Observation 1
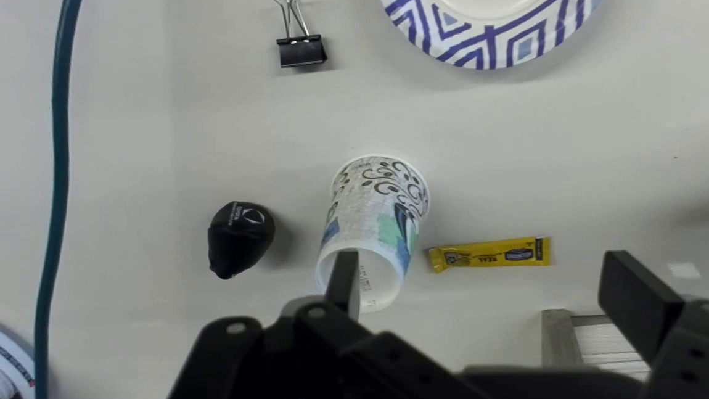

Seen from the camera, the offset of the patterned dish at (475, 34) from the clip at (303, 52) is 4.8 inches to the right, 0.2 inches up and 0.9 inches back.
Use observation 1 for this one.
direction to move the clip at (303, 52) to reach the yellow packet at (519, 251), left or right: right
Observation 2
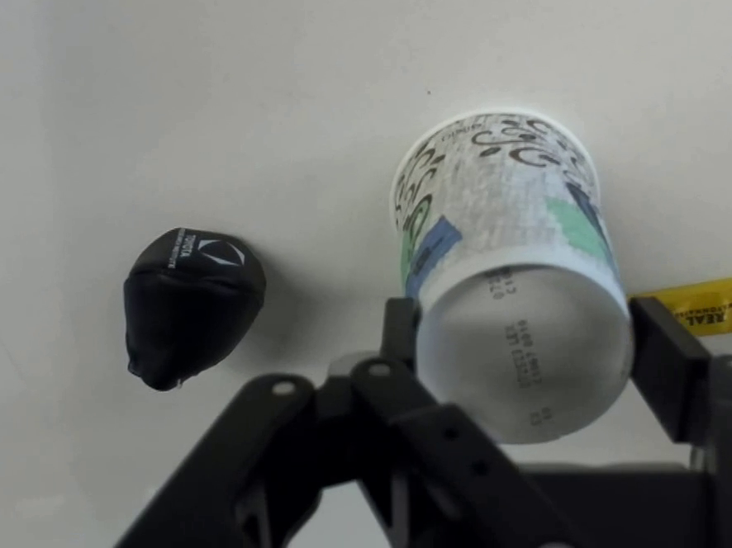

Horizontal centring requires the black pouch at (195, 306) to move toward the right.
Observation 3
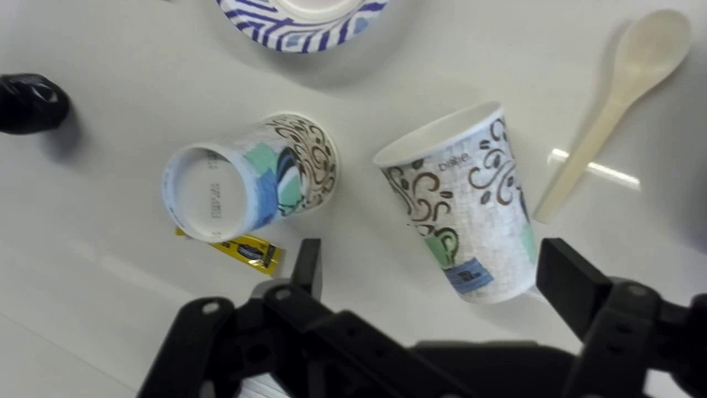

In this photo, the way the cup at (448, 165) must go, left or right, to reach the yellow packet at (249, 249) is left.
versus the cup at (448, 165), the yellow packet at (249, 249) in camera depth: farther
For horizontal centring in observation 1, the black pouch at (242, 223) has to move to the right.
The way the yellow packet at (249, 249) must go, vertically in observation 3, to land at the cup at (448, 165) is up.
